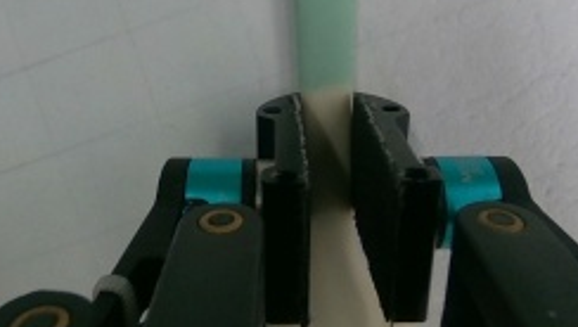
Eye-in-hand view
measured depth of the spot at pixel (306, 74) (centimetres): 10.4
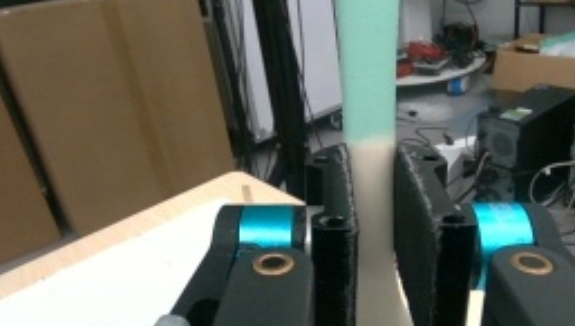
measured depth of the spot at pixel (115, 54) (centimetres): 182.0
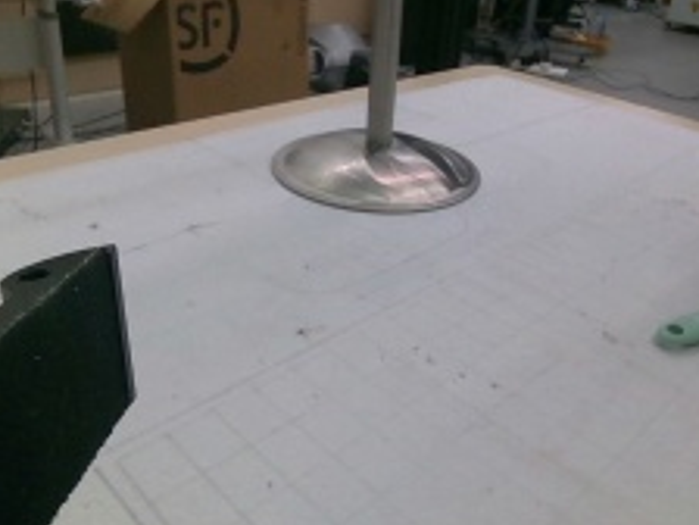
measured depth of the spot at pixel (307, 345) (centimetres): 30.9
